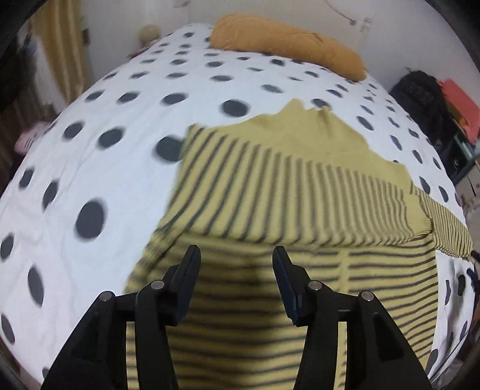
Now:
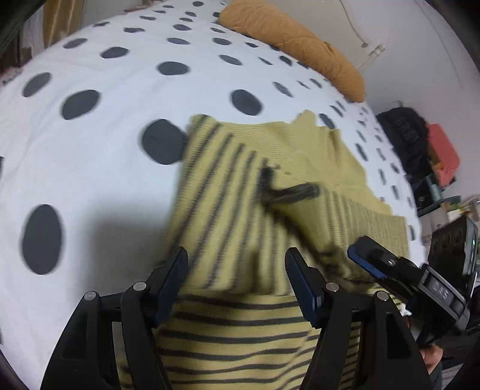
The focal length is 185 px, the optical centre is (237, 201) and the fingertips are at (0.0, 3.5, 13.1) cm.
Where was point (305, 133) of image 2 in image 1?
[292, 117]
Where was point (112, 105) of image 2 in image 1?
[132, 134]
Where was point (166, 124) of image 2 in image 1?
[169, 140]
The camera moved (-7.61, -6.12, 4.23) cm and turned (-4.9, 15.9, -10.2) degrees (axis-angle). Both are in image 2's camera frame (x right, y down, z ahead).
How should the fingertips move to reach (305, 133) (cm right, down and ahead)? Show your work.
In image 1: (292, 117)
Lens distortion: significant, but it mostly cancels in the depth
Corrected for the turn = (292, 117) rotated by (4.9, -15.9, 10.2) degrees = (255, 109)
Shift in x = 255 - 305 = -50 px
Pixels from centre = 255 - 237 = 18 px
Depth = (focal length * move right - pixels from centre * move ahead) / shift = (185 * (-7.61) - 18 * 4.23) / (-50) = (-1407.85 - 76.14) / (-50) = -1483.99 / (-50) = 29.7 cm
Right of the camera: about 12.2 cm
Down from the camera: about -12.2 cm
From the fingertips = (right, down, depth) - fingertips = (12.2, -12.2, 29.7) - (0.0, 3.5, 13.1) = (12.2, -15.7, 16.6) cm
Would closing now pinch that exact spot? no
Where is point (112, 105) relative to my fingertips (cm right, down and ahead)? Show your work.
In image 1: (132, 134)
Lens distortion: too large to triangulate
Depth by eye: about 16.9 cm
Right of the camera: about -15.8 cm
Down from the camera: about -12.1 cm
From the fingertips = (right, down, depth) - fingertips = (-15.8, -12.1, 16.9) - (0.0, 3.5, 13.1) = (-15.8, -15.6, 3.8) cm
Would closing now pinch that exact spot? no
